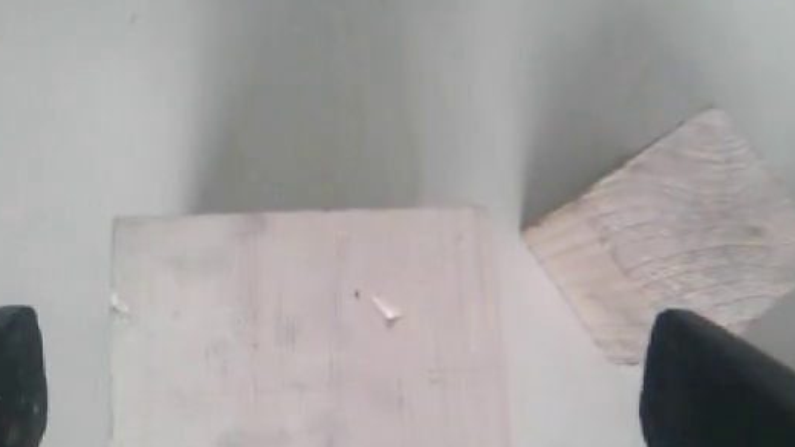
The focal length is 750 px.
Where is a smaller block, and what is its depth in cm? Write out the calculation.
Pixel: (674, 228)
Opposite edges: (582, 318), (776, 179)
Apparent span = √((776 - 582)² + (318 - 179)²) = 239 px
Physical span ≈ 6.7 cm
Distance = focal length × physical span / apparent span = 750 × 6.7 / 239 = 21.0 cm
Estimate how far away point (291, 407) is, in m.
0.150
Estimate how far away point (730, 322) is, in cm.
18.8
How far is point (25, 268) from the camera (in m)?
0.232
